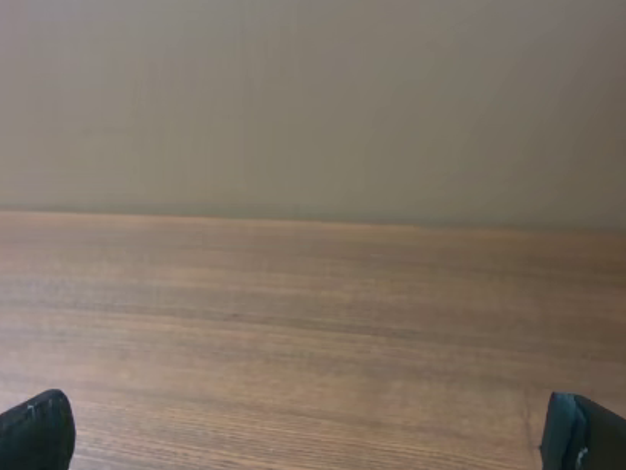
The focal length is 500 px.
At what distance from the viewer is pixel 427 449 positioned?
0.315 metres

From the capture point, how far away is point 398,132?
59.4 centimetres

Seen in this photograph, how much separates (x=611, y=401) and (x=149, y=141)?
584 millimetres

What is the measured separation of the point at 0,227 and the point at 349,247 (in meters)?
0.486

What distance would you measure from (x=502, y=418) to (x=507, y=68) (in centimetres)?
38.1

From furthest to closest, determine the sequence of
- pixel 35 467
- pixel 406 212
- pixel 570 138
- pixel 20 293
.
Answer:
pixel 406 212
pixel 570 138
pixel 20 293
pixel 35 467

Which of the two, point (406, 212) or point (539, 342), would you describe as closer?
point (539, 342)

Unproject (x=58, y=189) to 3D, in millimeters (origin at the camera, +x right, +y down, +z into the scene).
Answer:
(-368, -67, 720)

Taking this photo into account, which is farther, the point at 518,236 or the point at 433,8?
the point at 518,236

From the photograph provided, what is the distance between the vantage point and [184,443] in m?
0.328

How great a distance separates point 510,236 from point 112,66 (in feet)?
1.746

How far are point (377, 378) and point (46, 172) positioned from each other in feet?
1.904

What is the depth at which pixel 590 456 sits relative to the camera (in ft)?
0.271

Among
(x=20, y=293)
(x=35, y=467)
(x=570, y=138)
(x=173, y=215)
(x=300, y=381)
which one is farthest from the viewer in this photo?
(x=173, y=215)

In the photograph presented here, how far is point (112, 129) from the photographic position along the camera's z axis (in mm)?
663

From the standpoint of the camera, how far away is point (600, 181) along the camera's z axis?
574 mm

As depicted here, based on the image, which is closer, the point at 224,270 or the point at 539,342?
the point at 539,342

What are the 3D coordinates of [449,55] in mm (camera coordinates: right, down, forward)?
(151, -198, 547)

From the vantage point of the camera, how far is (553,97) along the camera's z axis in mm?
546

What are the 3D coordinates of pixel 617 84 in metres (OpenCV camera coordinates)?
(0.329, -0.162, 0.529)

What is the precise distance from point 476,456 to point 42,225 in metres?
0.618

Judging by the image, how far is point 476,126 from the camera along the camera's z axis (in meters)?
0.575

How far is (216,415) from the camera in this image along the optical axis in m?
0.349
